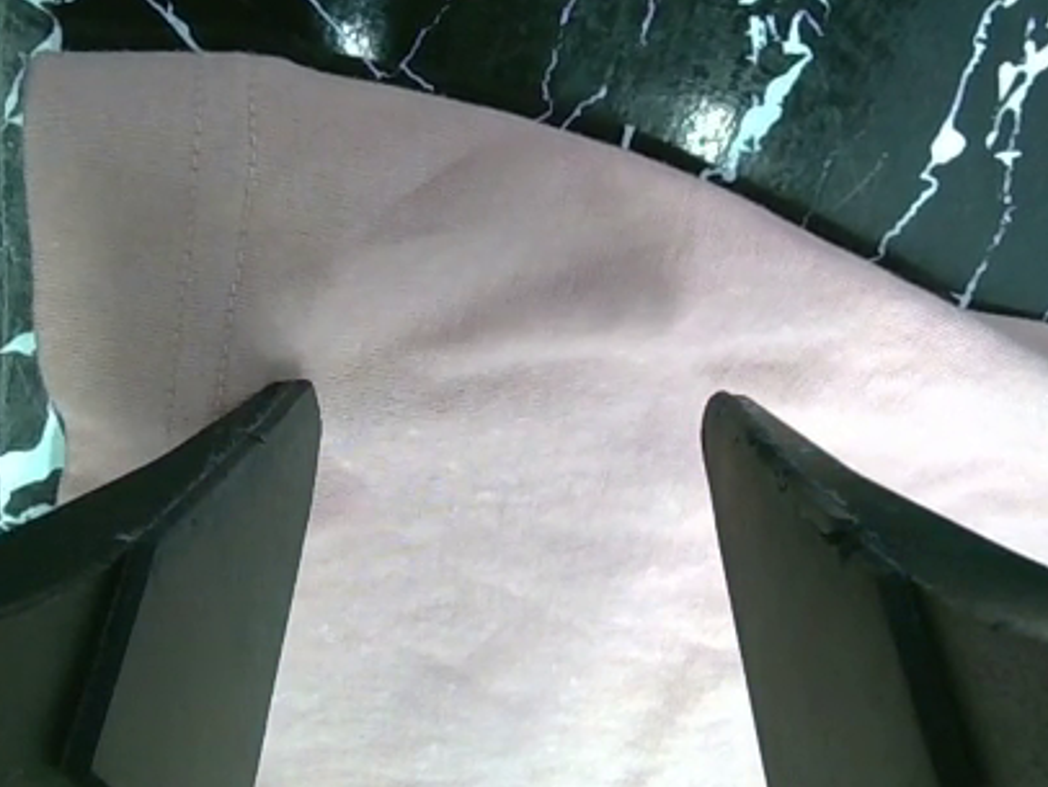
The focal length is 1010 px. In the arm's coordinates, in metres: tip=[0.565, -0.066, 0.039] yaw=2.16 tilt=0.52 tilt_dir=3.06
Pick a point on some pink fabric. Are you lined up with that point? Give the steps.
Pink fabric: pixel (514, 303)
Going straight down, the gripper lands at: (476, 354)
Offset right in the picture ≈ 0.005 m
Offset up in the picture ≈ 0.010 m
Picture right, in the arm's axes = (cos(yaw), sin(yaw)) = (cos(2.16), sin(2.16)) = (-0.556, 0.831)
Picture up, in the arm's axes = (-sin(yaw), cos(yaw)) = (-0.831, -0.556)
Move = offset right × picture right + offset up × picture up = 0.005 × (-0.556, 0.831) + 0.010 × (-0.831, -0.556) = (-0.011, -0.001) m
New position = tip + move = (0.565, -0.066) + (-0.011, -0.001) = (0.554, -0.067) m
Length of the move = √((-0.011)² + (-0.001)²) = 0.011 m
Lined up (within 0.02 m)? 0.011 < 0.02, so yes
